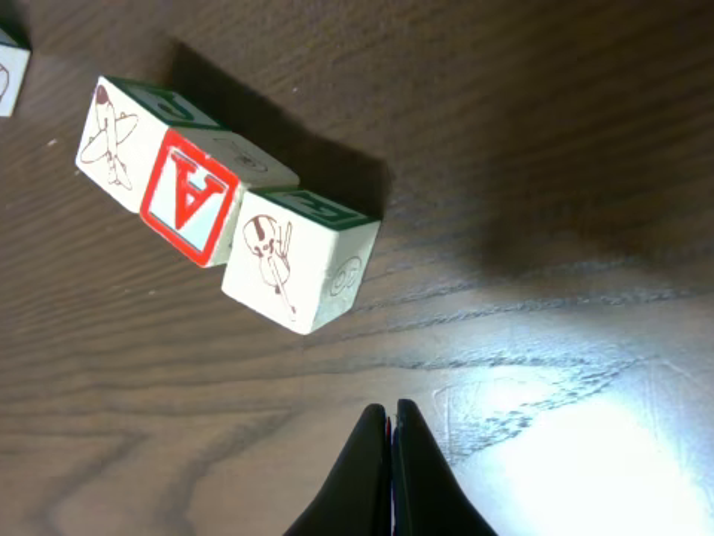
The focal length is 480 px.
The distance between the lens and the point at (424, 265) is 6 inches.
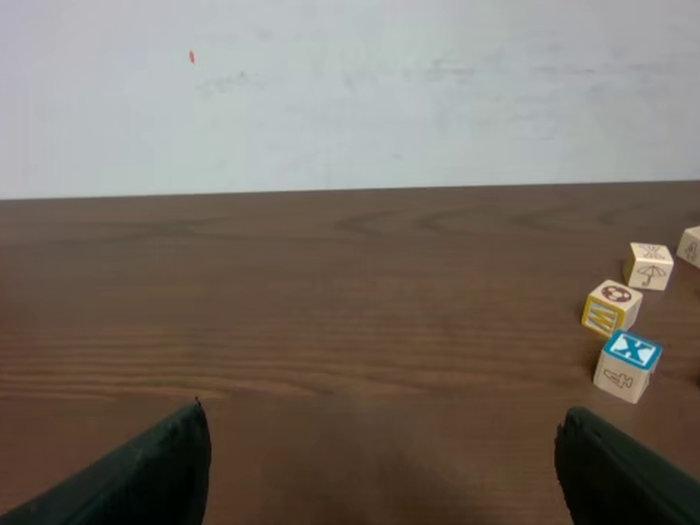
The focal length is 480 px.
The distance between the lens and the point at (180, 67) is 22 inches.
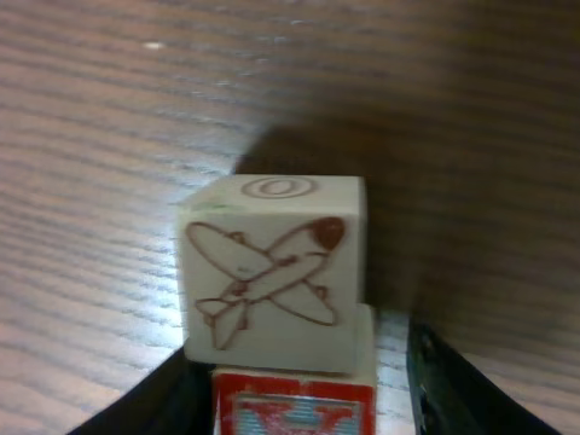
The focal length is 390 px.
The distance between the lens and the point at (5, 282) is 4 inches.
